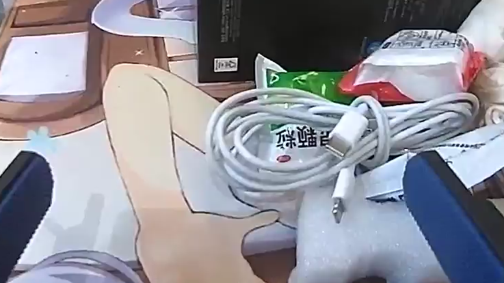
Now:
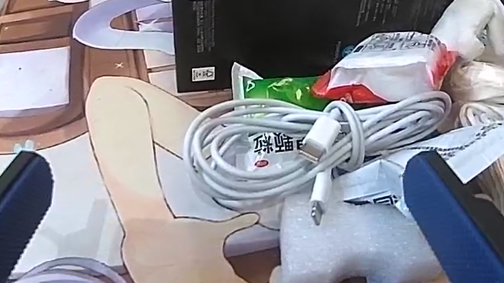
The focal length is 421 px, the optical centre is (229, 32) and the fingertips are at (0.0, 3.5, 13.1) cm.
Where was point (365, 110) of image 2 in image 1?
[392, 107]
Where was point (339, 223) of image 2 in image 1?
[359, 221]
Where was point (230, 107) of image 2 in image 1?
[254, 96]
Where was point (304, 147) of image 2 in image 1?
[329, 142]
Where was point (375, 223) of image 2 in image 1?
[396, 221]
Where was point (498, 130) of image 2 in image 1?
out of view
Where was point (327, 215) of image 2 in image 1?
[348, 212]
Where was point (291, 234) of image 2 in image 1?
[310, 229]
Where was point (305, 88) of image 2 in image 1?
[330, 83]
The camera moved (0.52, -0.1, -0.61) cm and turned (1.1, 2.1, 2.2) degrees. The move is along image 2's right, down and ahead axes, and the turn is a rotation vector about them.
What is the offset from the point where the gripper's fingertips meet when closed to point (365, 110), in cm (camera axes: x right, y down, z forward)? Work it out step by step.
Same point in image 1: (392, 107)
Lens distortion: too large to triangulate
Estimated depth ≈ 16.8 cm
Right of the camera ≈ 5.7 cm
Down from the camera ≈ 3.3 cm
From the fingertips = (right, down, depth) − fingertips = (5.7, 3.3, 16.8) − (0.0, 3.5, 13.1) = (5.7, -0.2, 3.7) cm
Is that point where the fingertips would close? no
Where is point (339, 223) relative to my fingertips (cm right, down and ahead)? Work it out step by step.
Same point in image 1: (359, 221)
Lens distortion: too large to triangulate
Estimated depth ≈ 13.7 cm
Right of the camera ≈ 4.0 cm
Down from the camera ≈ 6.9 cm
From the fingertips = (right, down, depth) − fingertips = (4.0, 6.9, 13.7) − (0.0, 3.5, 13.1) = (4.0, 3.4, 0.6) cm
Is that point where the fingertips would close? no
